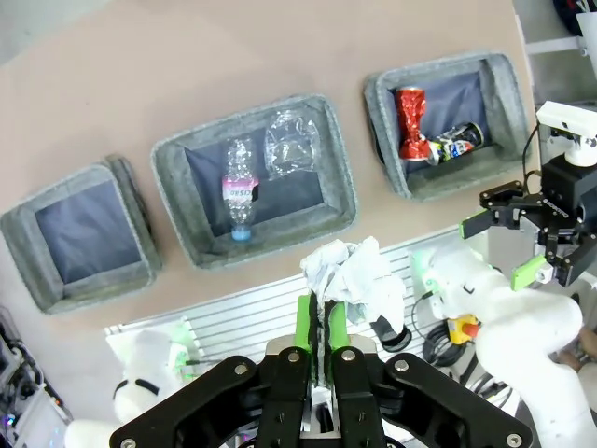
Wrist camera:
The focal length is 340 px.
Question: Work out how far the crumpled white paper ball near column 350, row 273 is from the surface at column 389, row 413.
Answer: It's about 6.3 centimeters.

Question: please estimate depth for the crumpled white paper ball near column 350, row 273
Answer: Looks like 14.6 centimeters.

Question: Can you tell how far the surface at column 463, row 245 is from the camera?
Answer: Maybe 81.0 centimeters.

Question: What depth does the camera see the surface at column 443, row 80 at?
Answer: Estimated at 55.3 centimeters.

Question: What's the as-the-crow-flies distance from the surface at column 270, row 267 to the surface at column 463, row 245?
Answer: Somewhere around 51.2 centimeters.

